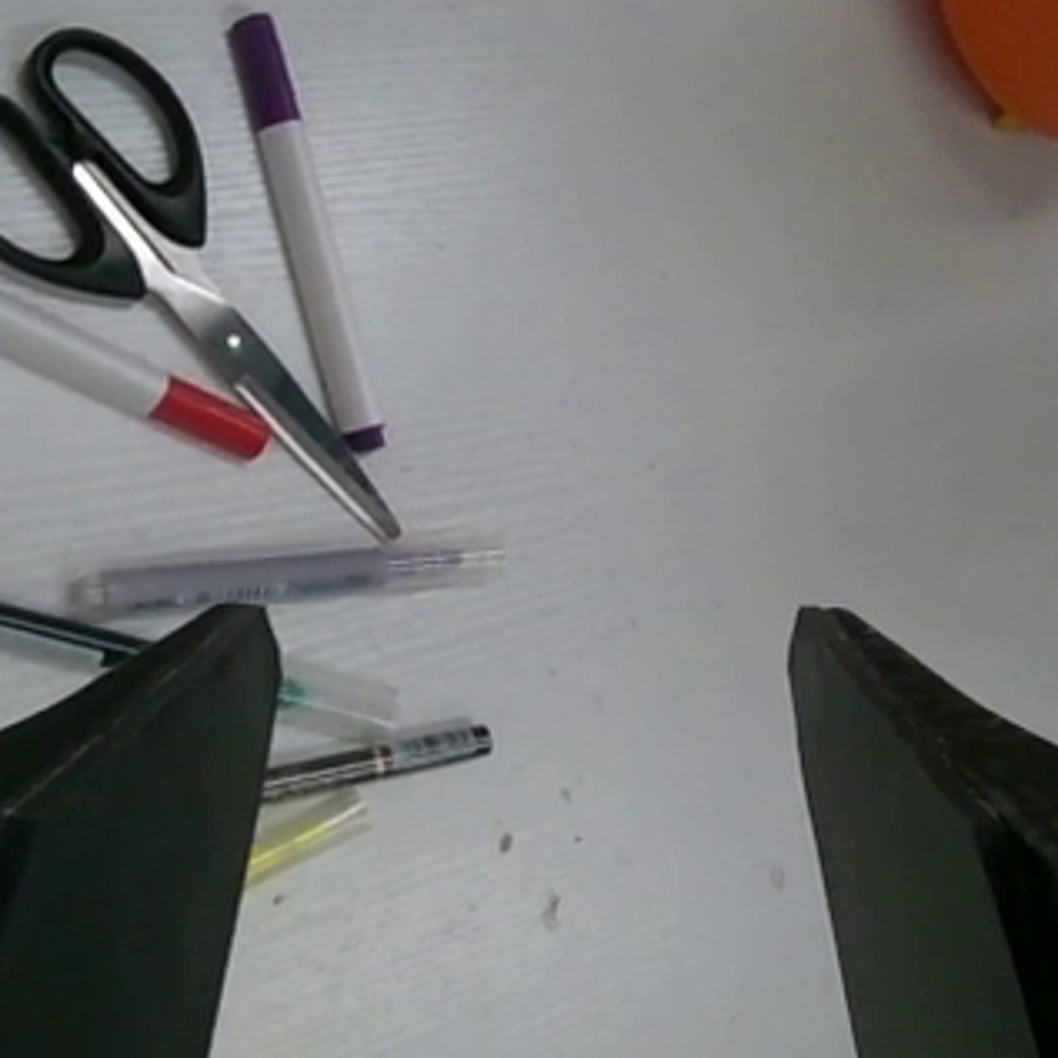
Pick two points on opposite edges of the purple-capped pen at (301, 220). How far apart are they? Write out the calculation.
Actual size: about 12.4 cm
Endpoints: (246, 14), (364, 456)
Size in the image = sqrt((364 - 246)^2 + (456 - 14)^2) = 457 px
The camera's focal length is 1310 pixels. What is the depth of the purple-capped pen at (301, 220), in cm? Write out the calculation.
Depth = focal length * actual size / size in the image = 1310 * 12.4 / 457 = 35.5 cm
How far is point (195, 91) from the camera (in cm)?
35.0
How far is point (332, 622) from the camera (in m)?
0.36
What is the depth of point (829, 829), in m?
0.13
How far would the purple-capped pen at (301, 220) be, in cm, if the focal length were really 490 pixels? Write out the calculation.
Depth = focal length * actual size / size in the image = 490 * 12.4 / 457 = 13.3 cm
